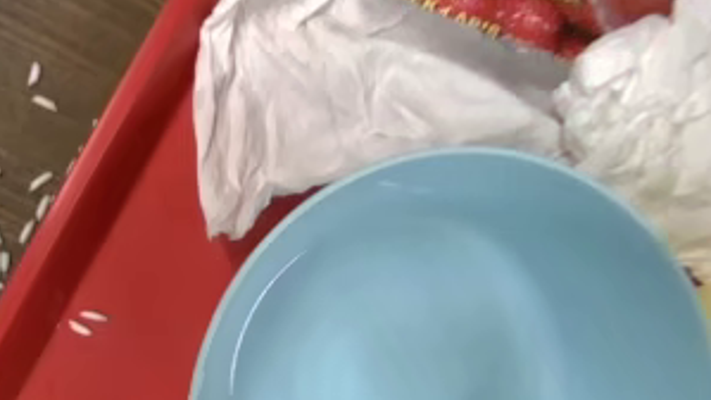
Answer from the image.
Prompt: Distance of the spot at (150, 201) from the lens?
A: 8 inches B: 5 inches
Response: A

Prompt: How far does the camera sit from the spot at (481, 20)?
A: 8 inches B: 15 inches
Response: A

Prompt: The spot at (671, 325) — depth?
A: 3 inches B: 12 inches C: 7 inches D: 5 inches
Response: C

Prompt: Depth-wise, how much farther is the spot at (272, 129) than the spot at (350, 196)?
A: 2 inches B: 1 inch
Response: B

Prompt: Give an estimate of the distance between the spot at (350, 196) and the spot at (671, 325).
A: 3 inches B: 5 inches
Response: A

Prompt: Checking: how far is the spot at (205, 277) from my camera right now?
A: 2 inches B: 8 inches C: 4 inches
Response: B

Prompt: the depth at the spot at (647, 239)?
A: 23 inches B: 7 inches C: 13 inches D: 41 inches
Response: B

